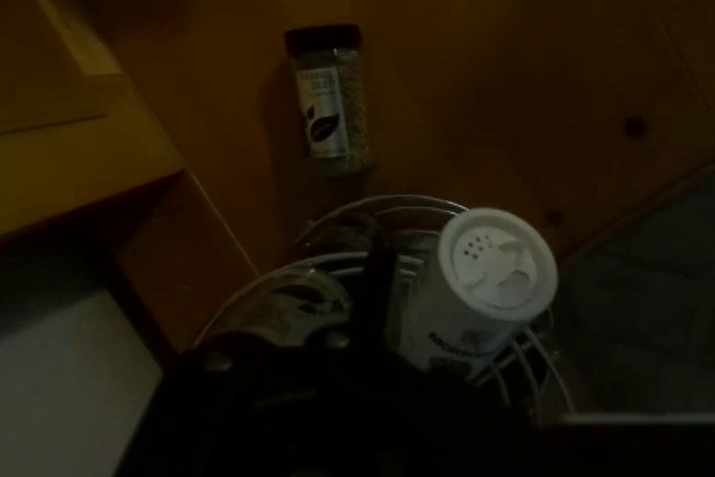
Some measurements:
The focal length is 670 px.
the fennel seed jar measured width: 0.037 metres
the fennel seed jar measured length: 0.087 metres
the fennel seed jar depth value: 0.386 metres
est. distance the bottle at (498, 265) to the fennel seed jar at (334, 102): 0.207 metres
